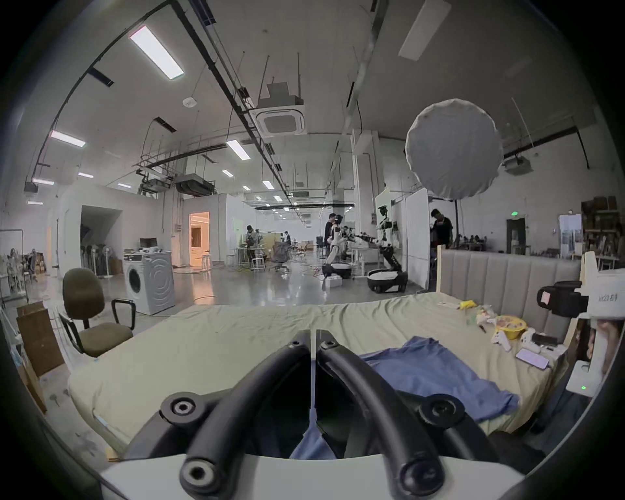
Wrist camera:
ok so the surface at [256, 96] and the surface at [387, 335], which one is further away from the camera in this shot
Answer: the surface at [256, 96]
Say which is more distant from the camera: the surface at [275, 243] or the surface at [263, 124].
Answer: the surface at [275, 243]
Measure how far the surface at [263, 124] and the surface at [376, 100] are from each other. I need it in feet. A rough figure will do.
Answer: about 12 ft
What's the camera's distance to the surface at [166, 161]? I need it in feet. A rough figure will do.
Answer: about 14 ft
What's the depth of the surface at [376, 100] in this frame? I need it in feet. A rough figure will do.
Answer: about 14 ft
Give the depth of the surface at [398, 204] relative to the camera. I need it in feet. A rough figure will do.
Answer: about 13 ft
